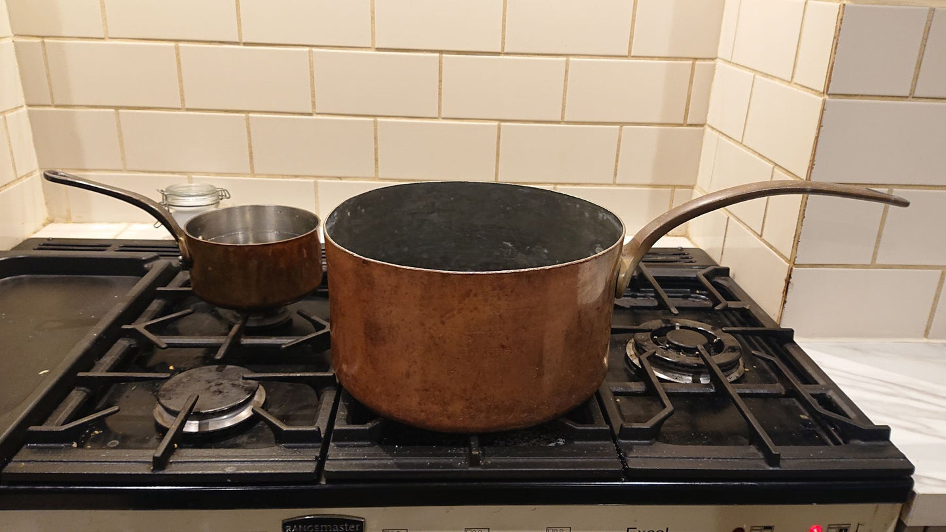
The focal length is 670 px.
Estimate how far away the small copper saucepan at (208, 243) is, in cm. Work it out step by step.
Edges: (44, 177), (319, 219)
Physical size: about 34.7 cm
Apparent size = sqrt((319 - 44)^2 + (219 - 177)^2) = 278 px
Distance = focal length * physical size / apparent size = 670 * 34.7 / 278 = 83.6 cm
